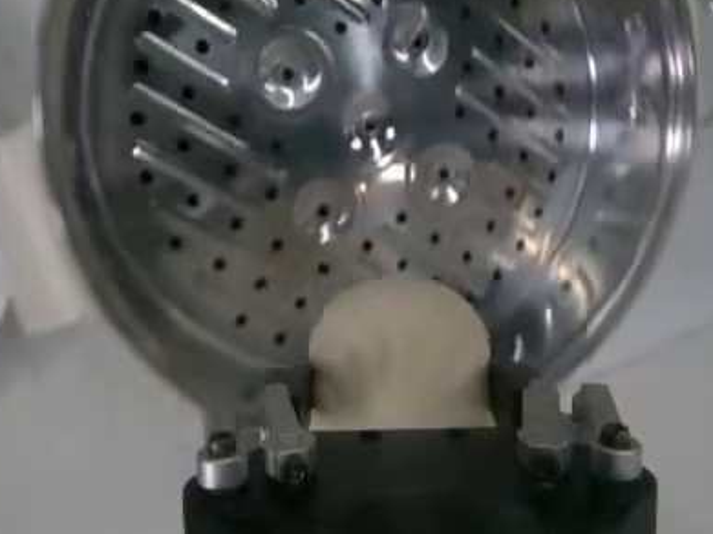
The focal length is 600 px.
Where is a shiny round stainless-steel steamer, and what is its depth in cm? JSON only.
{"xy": [368, 90], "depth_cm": 31.7}
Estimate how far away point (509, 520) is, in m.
0.13
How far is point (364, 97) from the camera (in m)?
0.32
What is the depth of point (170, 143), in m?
0.29
